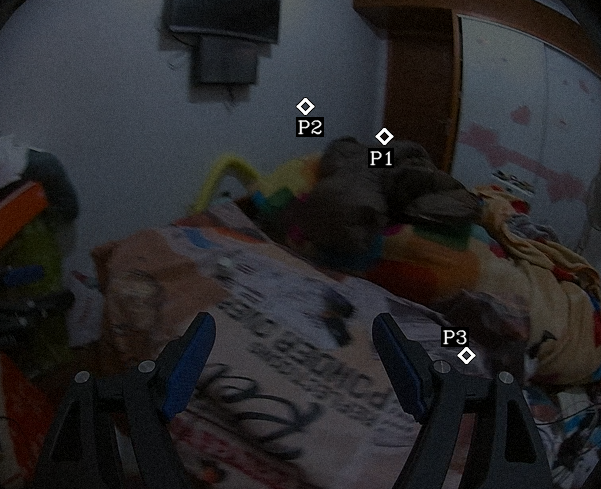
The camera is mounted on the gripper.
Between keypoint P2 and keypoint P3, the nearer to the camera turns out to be keypoint P3.
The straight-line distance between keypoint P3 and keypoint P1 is 2840 millimeters.
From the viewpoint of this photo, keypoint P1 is 2625 millimeters away.
